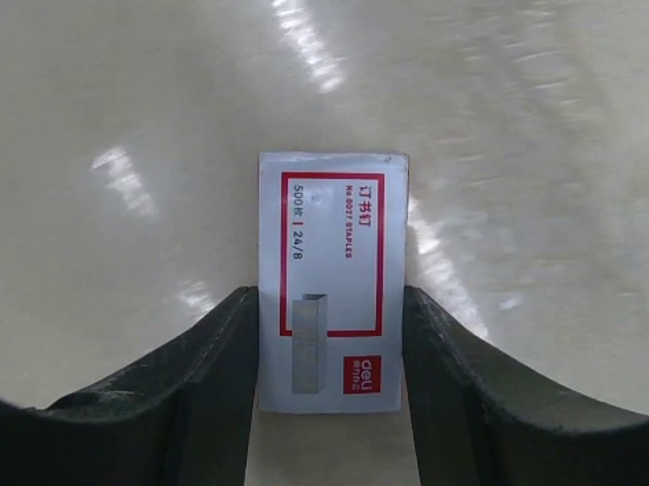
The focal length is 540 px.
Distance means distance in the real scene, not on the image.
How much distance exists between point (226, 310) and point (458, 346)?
5.3cm

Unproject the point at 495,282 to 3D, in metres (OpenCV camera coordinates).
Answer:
(0.049, 0.011, 0.153)

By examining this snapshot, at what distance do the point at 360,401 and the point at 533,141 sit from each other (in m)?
0.09

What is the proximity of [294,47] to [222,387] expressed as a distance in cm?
9.5

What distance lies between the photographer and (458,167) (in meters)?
0.15

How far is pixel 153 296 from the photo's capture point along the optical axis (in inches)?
6.06

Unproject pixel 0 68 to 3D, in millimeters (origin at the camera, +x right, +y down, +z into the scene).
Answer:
(-89, -48, 149)

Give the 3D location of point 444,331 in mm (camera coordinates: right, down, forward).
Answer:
(24, 17, 107)

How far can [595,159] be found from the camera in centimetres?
15.0

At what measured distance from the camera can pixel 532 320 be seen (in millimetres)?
154

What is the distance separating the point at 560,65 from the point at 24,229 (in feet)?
0.52

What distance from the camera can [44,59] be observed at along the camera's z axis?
149 millimetres

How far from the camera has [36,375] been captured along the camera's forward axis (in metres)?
0.16

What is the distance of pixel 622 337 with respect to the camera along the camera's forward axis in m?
0.15

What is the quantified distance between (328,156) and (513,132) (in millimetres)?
54

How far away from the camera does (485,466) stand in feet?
0.21

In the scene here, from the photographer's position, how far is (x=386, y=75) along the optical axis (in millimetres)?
149

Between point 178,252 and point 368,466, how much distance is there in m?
0.08
